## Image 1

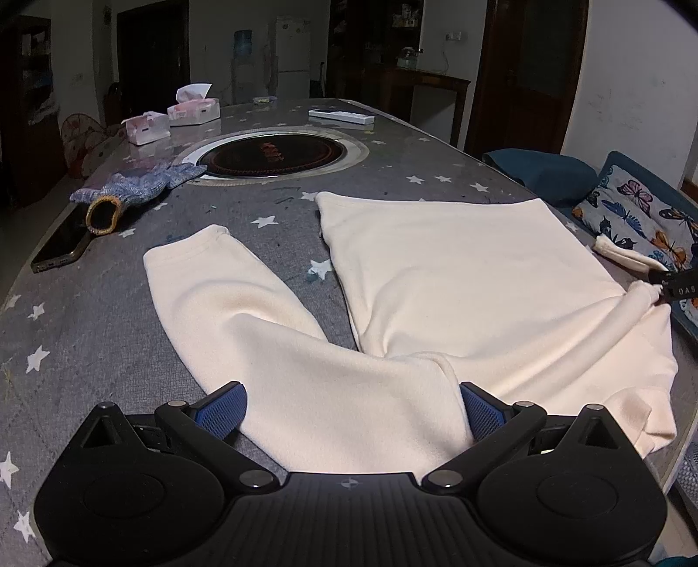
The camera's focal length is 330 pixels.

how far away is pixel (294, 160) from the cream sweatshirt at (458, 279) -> 0.322 m or so.
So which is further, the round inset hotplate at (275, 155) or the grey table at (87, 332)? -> My answer is the round inset hotplate.
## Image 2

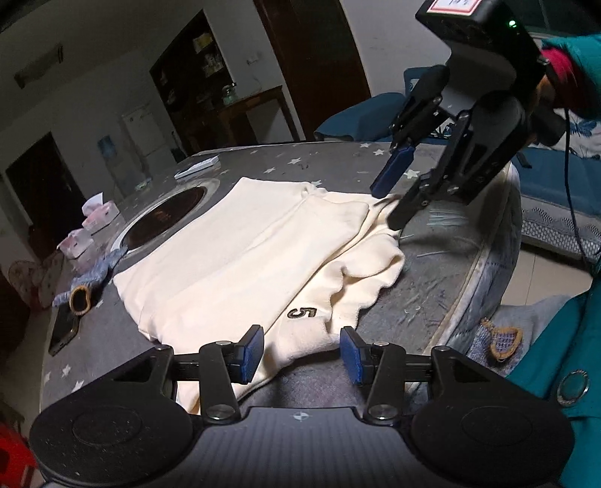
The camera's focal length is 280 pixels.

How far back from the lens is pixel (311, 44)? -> Pixel (311, 44) sits about 1.861 m away.
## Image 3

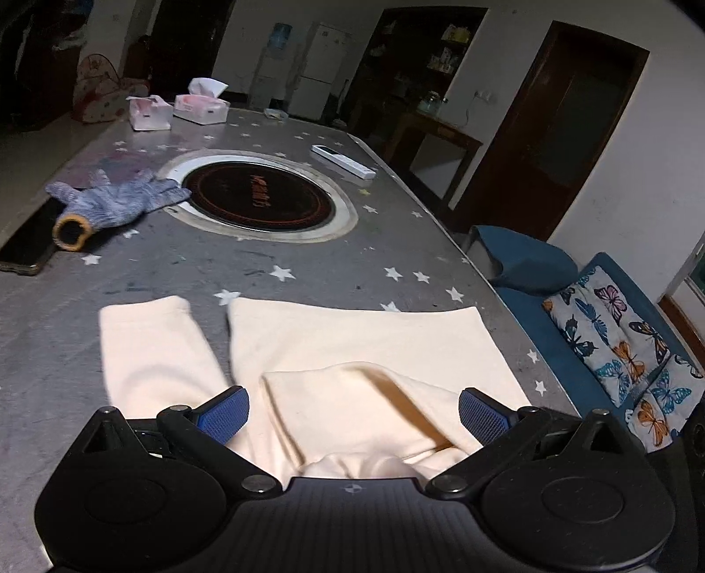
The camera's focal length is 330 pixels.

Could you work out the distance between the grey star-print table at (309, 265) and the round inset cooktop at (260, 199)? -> Straight line: 0.164 m.
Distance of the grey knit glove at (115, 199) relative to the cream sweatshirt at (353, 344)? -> ~0.316 m
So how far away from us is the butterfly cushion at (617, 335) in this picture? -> It's about 1.133 m away.
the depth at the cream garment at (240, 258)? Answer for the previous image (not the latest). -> 0.263 m, roughly.
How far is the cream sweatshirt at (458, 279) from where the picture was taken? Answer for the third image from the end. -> About 0.231 m from the camera.
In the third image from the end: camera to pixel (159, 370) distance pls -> I'd say 0.163 m.
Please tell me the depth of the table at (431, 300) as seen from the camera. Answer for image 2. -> I'd say 0.183 m.
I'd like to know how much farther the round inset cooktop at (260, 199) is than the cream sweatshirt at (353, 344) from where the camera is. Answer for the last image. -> The round inset cooktop at (260, 199) sits 0.159 m further back.
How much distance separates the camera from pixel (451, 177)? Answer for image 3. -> I'd say 2.522 m.
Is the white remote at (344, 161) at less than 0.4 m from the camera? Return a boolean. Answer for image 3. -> false
